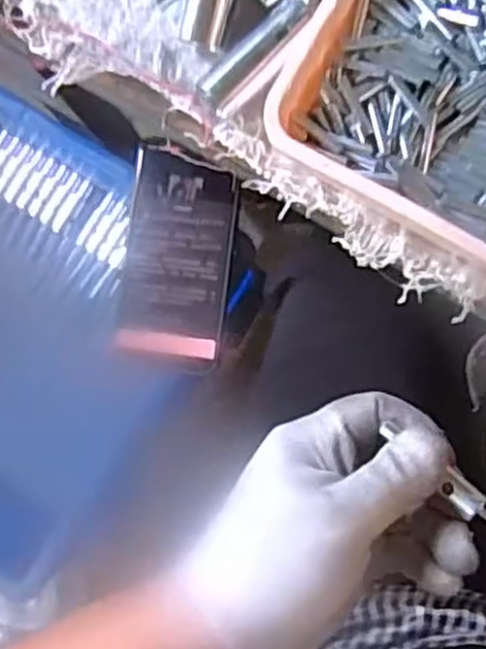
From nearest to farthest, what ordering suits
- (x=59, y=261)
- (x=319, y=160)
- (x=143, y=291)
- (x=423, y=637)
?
(x=319, y=160), (x=423, y=637), (x=143, y=291), (x=59, y=261)

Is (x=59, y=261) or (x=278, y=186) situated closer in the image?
(x=278, y=186)

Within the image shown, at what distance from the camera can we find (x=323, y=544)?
279 millimetres

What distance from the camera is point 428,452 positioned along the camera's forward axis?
290 mm

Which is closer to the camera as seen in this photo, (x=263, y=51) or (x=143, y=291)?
(x=263, y=51)

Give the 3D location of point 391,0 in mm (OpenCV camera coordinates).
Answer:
(68, -147, 351)

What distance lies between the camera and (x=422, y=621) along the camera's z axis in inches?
17.17

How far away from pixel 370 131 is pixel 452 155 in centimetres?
4.2

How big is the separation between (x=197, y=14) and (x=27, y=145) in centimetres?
35.8

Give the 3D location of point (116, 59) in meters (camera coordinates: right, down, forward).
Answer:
(-0.060, -0.128, 0.385)

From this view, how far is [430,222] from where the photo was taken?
1.095ft

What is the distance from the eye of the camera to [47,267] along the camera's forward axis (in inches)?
26.93

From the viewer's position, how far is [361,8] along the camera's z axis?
347 mm

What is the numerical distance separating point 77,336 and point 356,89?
0.397 m

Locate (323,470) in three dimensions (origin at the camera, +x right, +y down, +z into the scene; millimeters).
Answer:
(32, 58, 304)

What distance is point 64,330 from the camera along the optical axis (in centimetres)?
67.8

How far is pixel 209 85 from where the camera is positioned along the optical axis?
0.362 metres

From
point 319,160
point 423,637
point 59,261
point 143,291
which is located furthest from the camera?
point 59,261

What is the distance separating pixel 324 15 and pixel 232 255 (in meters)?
0.218

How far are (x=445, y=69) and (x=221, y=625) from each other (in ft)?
0.835

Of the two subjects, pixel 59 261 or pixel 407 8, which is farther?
pixel 59 261

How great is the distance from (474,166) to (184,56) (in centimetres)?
15.0

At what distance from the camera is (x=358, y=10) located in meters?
0.347
